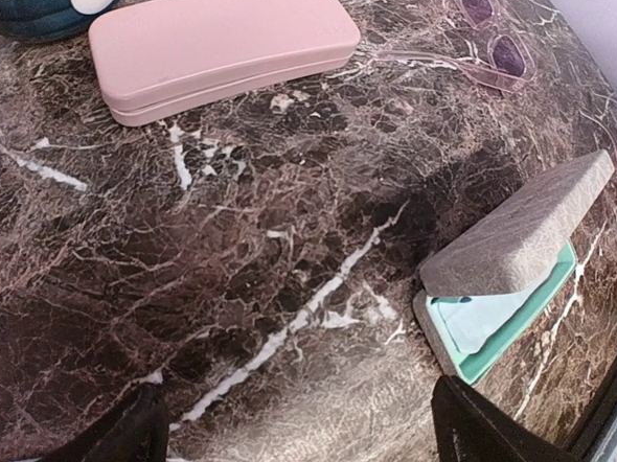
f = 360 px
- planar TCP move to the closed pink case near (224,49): 4.1 centimeters left, 9.5 centimeters up
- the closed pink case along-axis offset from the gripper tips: 13.6 centimeters
